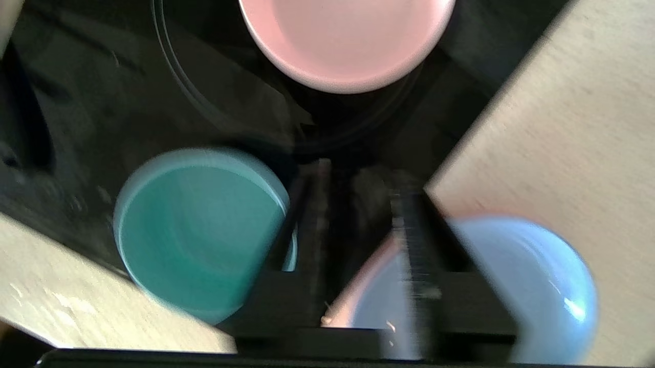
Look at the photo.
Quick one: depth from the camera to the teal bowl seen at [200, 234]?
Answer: 26.3 cm
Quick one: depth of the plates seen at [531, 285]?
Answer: 28.4 cm
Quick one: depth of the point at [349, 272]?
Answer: 28.1 cm
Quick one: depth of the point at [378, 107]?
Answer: 25.1 cm
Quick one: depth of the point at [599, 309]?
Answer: 29.9 cm
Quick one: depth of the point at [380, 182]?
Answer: 26.4 cm
